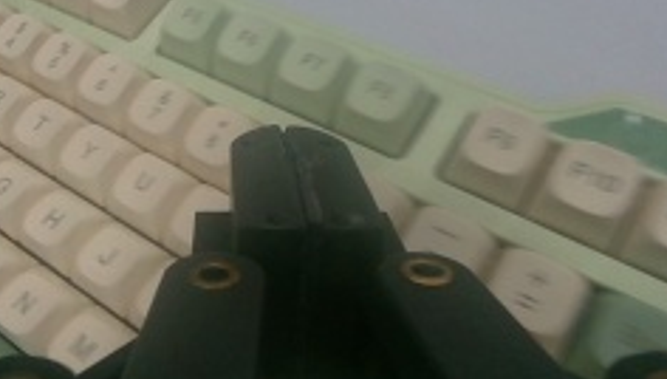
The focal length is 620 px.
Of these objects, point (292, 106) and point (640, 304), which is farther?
point (292, 106)

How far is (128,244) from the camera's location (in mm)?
135

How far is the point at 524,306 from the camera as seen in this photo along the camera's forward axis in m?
0.121

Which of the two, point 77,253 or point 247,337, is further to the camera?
point 77,253

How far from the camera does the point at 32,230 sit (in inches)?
5.42

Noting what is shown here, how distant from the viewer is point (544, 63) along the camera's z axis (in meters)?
0.195

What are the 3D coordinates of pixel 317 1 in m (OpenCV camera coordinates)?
(-0.006, -0.066, 0.215)

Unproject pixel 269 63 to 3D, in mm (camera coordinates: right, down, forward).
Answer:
(-16, -31, 152)

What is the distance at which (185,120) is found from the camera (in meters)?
0.147

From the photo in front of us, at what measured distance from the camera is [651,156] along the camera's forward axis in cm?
14.0

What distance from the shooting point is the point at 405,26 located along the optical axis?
8.13 inches

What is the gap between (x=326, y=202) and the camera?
0.087 m

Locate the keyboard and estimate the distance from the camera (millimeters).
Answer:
[69,196], 143 millimeters

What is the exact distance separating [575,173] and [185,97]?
0.088 metres

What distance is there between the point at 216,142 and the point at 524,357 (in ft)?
0.314

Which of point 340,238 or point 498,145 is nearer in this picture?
point 340,238

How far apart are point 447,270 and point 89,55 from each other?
0.123 m
